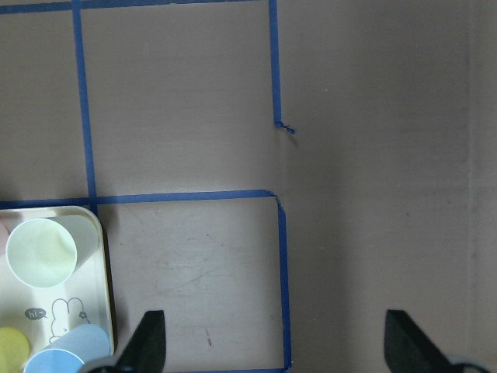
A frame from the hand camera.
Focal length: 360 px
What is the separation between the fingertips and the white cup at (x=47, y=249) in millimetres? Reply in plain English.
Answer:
Approximately 410 millimeters.
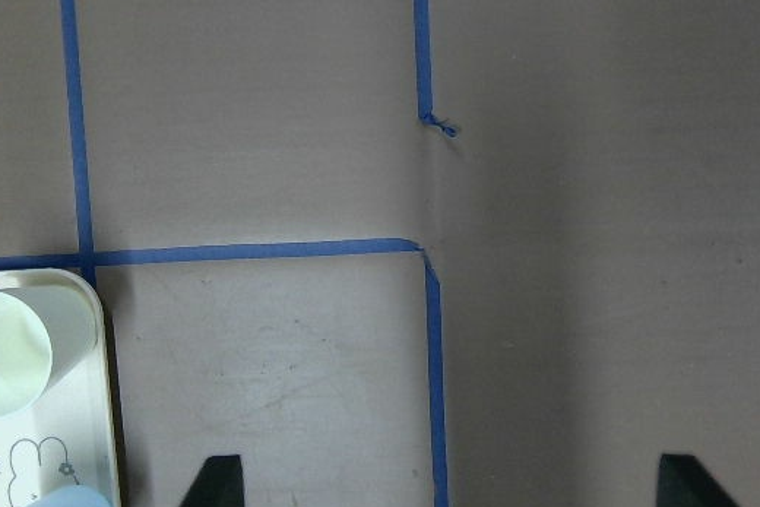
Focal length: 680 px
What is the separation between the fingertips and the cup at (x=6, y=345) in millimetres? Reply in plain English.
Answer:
Approximately 433 millimeters.
